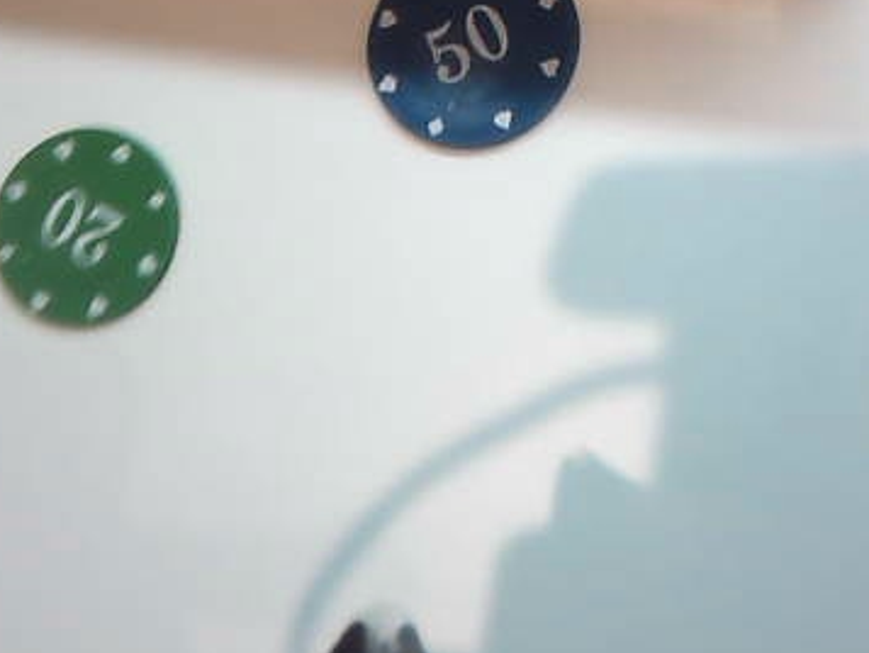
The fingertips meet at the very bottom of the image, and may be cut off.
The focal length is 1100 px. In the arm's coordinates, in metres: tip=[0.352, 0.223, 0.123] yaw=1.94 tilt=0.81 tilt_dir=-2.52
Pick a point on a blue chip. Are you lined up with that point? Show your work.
Blue chip: pixel (473, 40)
Going straight down, the gripper lands at: (571, 546)
Offset right in the image ~ -0.016 m
Offset up in the image ~ 0.086 m
Image right, in the arm's axes = (cos(yaw), sin(yaw)) = (cos(1.94), sin(1.94)) = (-0.361, 0.933)
Image up, in the arm's axes = (-sin(yaw), cos(yaw)) = (-0.933, -0.361)
Move = offset right * image right + offset up * image up = -0.016 * (-0.361, 0.933) + 0.086 * (-0.933, -0.361) = (-0.074, -0.046) m
Target = tip + move = (0.352, 0.223) + (-0.074, -0.046) = (0.278, 0.177) m
Length of the move = sqrt((-0.074)**2 + (-0.046)**2) = 0.087 m
Lined up (within 0.02 m)? 0.087 >= 0.02, so no
